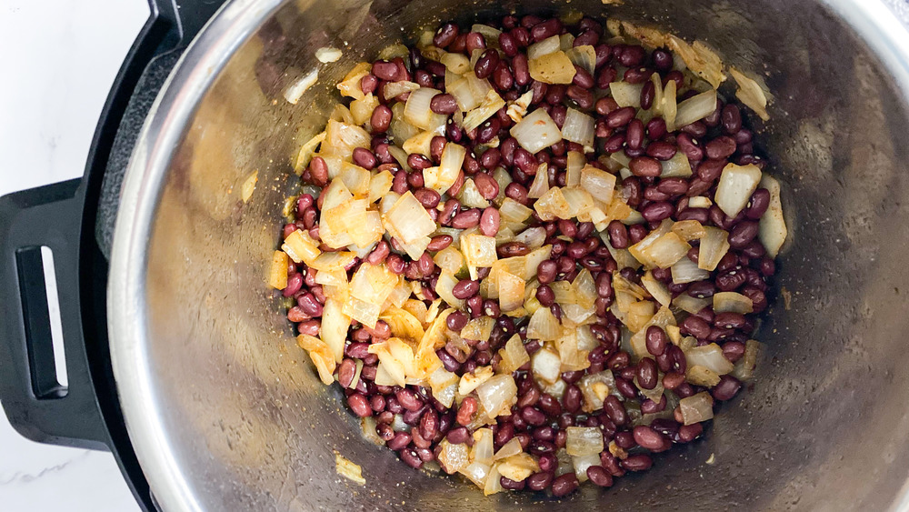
Operator: What's the bean and onion mixture at (531, 248)'s width?
A. 33in
B. 17in
C. 9in
Robot: C
Operator: Please determine how far apart the chopped onion at (773, 219) and the bean and onion mixture at (531, 248) are.
A. 4in
B. 3in
C. 2in
Robot: A
Operator: what depth is the bean and onion mixture at (531, 248) at
A. 22in
B. 8in
C. 11in
D. 16in
Robot: D
